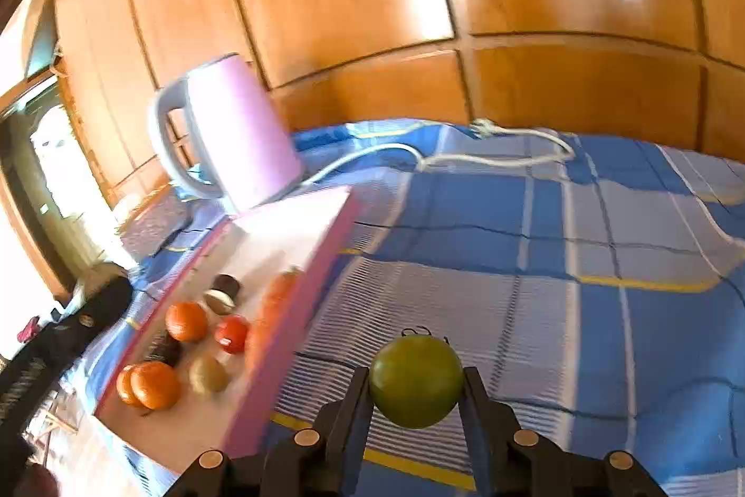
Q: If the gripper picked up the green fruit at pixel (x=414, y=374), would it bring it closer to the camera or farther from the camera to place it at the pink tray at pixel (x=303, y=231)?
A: Farther
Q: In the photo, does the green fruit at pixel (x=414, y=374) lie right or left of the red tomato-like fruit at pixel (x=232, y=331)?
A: Right
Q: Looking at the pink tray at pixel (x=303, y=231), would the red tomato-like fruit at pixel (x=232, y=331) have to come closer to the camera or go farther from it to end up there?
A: Farther
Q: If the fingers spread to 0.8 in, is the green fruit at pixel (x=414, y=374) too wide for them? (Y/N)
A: Y
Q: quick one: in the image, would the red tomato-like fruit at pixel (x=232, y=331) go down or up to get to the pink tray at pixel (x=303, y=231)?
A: Up
